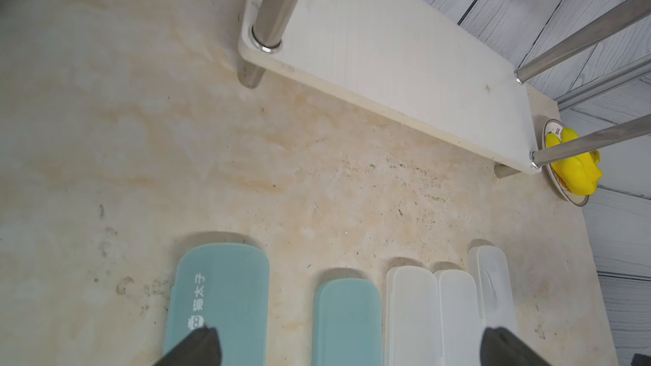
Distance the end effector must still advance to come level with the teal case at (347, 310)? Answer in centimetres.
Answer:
13.4 cm
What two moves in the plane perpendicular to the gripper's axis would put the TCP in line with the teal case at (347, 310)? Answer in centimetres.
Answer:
right by 0.5 cm, down by 15.3 cm
